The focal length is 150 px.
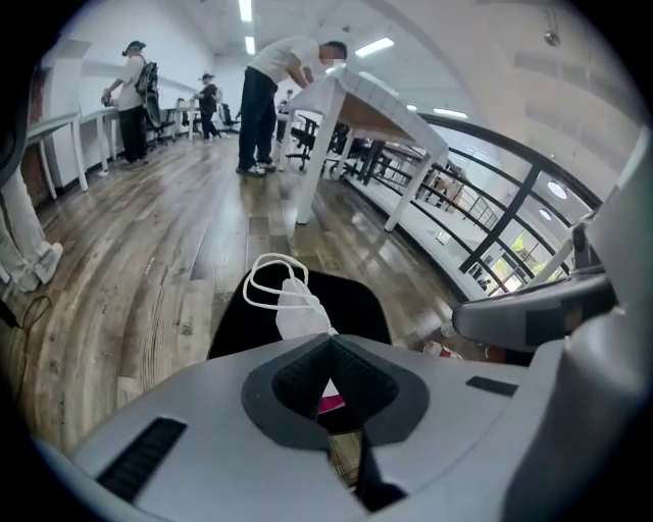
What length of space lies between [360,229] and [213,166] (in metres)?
1.53

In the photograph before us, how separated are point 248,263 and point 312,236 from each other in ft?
1.19

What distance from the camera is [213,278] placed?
45.1cm

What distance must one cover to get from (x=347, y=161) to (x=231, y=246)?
278.0cm

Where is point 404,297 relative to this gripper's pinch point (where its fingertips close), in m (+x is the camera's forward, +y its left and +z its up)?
(0.558, -0.343, -0.126)

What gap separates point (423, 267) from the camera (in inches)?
36.89

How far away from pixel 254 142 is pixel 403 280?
150.1 centimetres

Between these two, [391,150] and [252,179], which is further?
[391,150]

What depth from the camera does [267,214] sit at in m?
0.82

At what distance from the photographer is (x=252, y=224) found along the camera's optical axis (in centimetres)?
71.7

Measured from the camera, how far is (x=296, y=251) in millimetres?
673

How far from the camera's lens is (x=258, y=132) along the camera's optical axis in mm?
1011

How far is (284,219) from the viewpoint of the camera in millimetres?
829

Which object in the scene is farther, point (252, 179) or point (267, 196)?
point (252, 179)

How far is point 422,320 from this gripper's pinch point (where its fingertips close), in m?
0.67

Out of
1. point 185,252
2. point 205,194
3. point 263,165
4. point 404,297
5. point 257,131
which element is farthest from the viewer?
point 263,165

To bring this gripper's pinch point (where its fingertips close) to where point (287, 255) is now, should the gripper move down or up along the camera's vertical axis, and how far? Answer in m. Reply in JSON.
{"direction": "up", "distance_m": 0.068}

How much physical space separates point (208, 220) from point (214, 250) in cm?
23.6

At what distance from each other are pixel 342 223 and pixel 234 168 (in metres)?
1.23

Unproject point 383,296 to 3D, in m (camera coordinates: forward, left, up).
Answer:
(0.634, -0.232, -0.161)

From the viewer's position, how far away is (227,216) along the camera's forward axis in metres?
0.70

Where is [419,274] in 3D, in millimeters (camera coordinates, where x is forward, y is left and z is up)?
(855, -548, -97)

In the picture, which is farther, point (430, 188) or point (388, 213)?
point (388, 213)

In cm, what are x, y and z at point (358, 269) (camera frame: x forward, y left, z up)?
(71.3, -13.8, -5.1)

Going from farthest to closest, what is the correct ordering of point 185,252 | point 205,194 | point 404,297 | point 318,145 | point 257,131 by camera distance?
point 257,131 > point 205,194 > point 404,297 > point 318,145 > point 185,252

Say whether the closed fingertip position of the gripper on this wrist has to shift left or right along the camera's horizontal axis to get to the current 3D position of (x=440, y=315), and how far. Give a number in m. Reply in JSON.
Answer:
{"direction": "right", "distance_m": 0.545}

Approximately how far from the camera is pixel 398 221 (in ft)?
3.98
